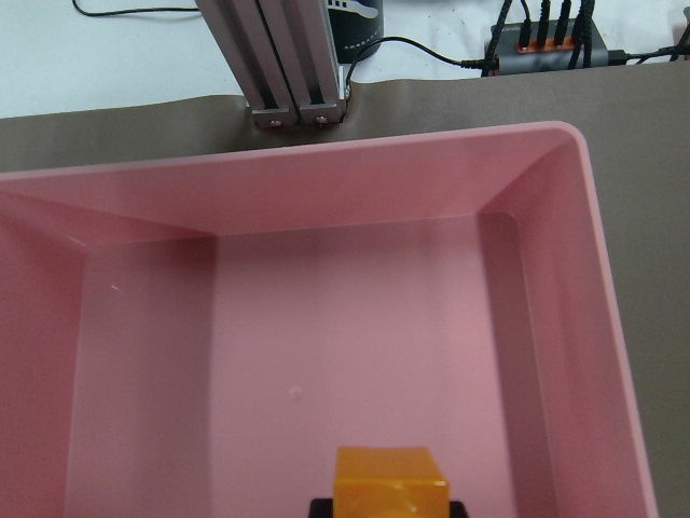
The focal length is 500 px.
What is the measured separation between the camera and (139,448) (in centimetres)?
31.8

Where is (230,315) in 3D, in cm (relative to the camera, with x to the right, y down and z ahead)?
(-7.8, 3.9, 33.4)

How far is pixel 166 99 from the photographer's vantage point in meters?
0.512

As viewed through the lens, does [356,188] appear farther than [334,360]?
No

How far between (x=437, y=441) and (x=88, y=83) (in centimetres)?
49.6

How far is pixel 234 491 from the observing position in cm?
30.5

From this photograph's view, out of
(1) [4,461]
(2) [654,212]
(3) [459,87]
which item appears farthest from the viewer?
(3) [459,87]

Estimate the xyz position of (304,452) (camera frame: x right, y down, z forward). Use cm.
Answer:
(-2.6, 12.0, 30.7)

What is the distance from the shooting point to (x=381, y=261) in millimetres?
332

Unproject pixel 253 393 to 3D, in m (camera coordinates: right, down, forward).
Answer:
(-0.059, 0.087, 0.319)

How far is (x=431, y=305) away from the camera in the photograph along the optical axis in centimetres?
32.1

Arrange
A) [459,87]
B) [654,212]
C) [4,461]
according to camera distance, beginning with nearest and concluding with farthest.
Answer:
[4,461]
[654,212]
[459,87]

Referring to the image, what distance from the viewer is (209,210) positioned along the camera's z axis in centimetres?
31.1

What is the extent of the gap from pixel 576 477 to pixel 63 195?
1.052ft

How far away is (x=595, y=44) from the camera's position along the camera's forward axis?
1.444 feet

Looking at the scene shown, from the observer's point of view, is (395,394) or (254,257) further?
(254,257)

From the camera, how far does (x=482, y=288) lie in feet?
1.052

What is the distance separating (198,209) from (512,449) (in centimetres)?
23.8

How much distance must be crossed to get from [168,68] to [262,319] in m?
0.334

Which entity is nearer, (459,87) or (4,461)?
(4,461)

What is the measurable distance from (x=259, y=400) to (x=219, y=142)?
7.37 inches

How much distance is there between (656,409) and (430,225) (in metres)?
0.174

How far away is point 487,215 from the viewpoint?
1.090 feet
